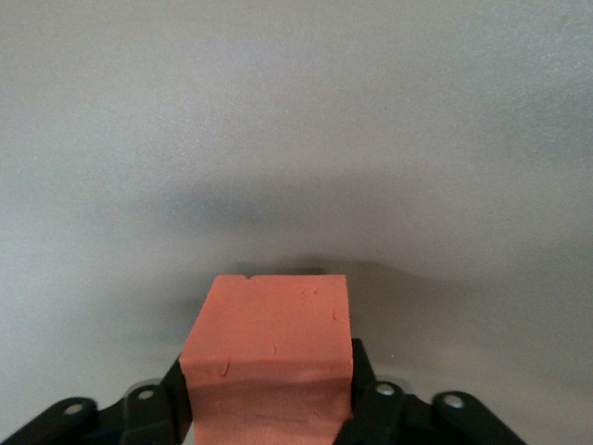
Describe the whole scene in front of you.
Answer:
An orange block sits at the bottom of the view, between the black fingers of my gripper. Behind it is a smooth, plain grey surface with soft shadows, and nothing else stands out.
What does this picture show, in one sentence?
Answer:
It shows an orange block between two black gripper fingers in front of a plain grey surface.
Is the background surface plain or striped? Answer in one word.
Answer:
Plain
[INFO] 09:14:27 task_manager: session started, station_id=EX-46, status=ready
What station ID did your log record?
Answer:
EX-46
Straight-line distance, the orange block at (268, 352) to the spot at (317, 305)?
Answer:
Roughly 30 millimetres in a straight line.
